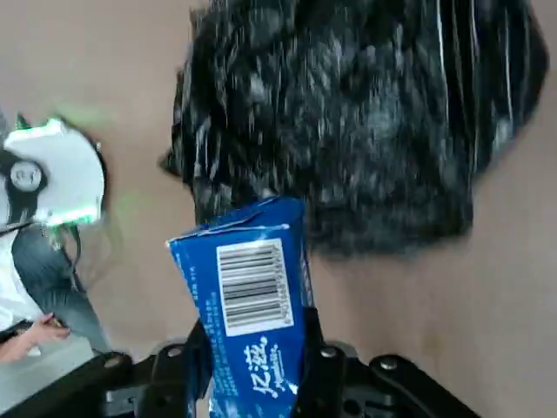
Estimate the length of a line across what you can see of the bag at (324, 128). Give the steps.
Real span ≈ 35.9 cm
Opposite edges: (171, 128), (520, 128)
Span in pixels = 520 - 171 = 349 px
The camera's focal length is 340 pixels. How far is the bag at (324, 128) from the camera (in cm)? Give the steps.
Distance = focal length * real span / span in pixels = 340 * 35.9 / 349 = 35.0 cm
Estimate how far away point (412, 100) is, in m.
0.297
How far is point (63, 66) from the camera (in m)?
0.549
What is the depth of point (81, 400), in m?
0.087
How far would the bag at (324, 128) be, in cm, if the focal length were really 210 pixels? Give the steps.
Distance = focal length * real span / span in pixels = 210 * 35.9 / 349 = 21.6 cm
